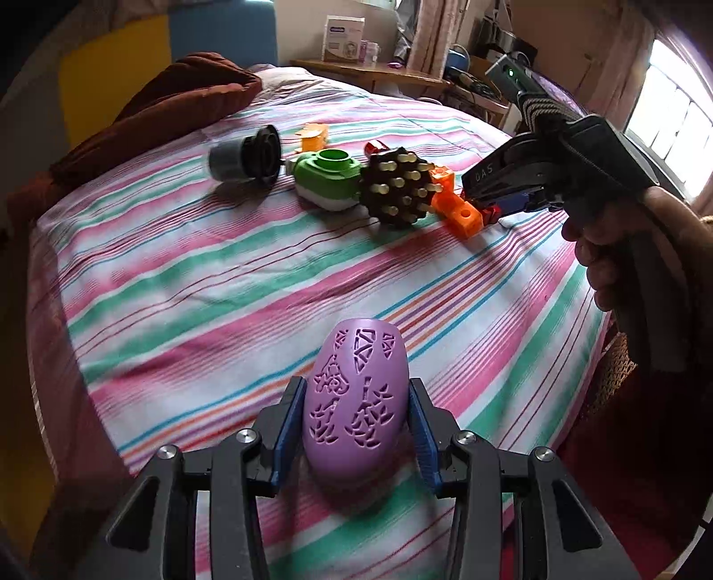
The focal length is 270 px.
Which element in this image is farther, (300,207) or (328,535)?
(300,207)

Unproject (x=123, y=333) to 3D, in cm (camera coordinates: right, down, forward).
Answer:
(-14.0, 1.3, 12.2)

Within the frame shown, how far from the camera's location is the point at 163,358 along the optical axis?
0.120 meters

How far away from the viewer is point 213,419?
109mm

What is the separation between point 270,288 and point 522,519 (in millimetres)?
163

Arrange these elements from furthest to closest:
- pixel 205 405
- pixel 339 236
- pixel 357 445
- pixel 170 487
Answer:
1. pixel 339 236
2. pixel 205 405
3. pixel 357 445
4. pixel 170 487

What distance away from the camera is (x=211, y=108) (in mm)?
273

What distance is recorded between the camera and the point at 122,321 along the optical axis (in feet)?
0.414

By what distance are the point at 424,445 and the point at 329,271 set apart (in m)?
0.120

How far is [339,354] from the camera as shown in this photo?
4.32 inches

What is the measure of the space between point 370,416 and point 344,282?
0.304ft

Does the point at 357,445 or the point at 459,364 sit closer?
the point at 357,445

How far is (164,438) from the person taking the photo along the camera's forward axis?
0.097 m

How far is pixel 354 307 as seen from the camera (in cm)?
15.6

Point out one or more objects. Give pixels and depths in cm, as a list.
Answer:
- purple egg (354, 402): 9.5 cm

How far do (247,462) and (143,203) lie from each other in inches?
10.34

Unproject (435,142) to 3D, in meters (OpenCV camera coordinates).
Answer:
(0.121, -0.251, 0.338)

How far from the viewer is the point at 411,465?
108 millimetres
